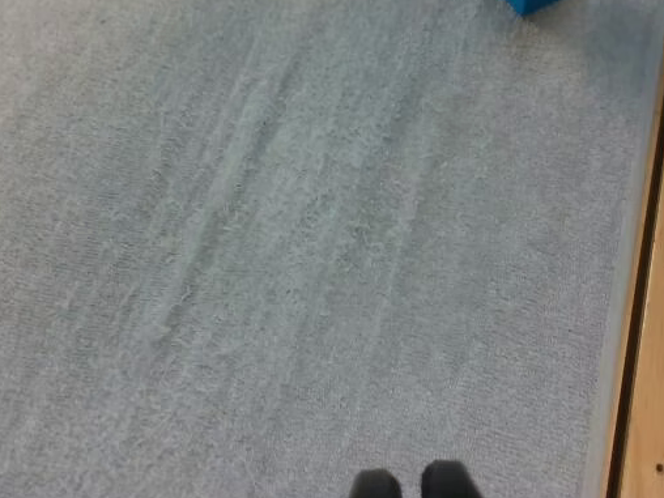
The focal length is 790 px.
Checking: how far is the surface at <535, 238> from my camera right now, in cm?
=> approximately 40.5cm
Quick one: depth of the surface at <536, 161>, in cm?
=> approximately 42.4cm
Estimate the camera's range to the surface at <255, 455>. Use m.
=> approximately 0.374m
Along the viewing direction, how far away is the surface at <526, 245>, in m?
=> approximately 0.404m
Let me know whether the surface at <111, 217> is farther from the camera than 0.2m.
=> yes
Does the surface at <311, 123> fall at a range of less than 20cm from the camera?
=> no
